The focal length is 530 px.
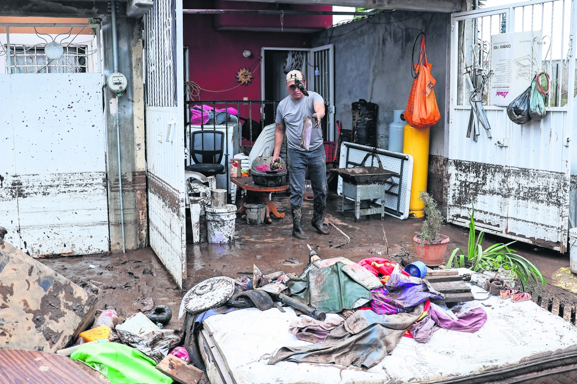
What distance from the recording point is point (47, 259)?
21.4ft

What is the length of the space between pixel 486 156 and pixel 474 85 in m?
1.00

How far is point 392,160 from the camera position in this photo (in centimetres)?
853

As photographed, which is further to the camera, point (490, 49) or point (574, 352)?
point (490, 49)

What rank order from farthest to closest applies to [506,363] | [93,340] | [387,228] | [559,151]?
[387,228] → [559,151] → [93,340] → [506,363]

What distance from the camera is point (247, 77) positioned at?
12.8 meters

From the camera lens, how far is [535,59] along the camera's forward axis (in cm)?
639

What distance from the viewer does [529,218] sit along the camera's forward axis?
661 cm

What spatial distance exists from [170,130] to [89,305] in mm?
1974

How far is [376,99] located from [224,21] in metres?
3.96

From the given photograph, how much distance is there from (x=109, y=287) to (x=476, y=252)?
386 cm

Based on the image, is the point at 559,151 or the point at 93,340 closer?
the point at 93,340

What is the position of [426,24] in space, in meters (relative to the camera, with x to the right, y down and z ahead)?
(2.22, -2.70, 8.49)

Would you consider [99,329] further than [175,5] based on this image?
No

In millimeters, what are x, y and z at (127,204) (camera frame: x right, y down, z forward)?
(-2067, 154, 6766)

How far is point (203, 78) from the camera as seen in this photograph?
40.9 feet

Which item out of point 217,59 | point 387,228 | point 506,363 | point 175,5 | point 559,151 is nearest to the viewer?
point 506,363

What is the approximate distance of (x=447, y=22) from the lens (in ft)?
26.1

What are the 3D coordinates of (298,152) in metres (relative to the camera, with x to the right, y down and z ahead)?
(0.13, -0.53, 7.14)

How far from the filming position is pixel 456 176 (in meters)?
7.71

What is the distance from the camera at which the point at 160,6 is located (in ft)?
18.0

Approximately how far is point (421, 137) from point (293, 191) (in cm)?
239

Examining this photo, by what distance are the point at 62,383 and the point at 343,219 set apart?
569cm
